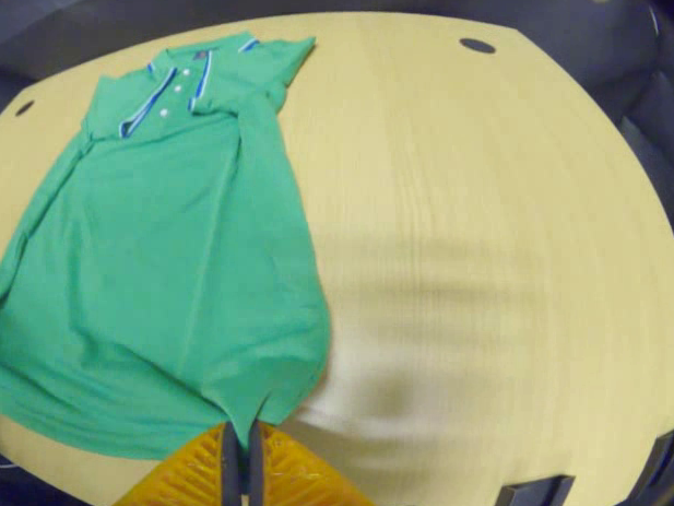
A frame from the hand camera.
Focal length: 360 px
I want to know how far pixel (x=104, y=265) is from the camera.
24.7 centimetres
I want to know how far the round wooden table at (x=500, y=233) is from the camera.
24.9 centimetres
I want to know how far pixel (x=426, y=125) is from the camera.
31.2 centimetres
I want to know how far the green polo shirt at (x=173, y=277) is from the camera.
23.9 centimetres
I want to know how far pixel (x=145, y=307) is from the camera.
22.6 centimetres
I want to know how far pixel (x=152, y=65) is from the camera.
42.9 centimetres
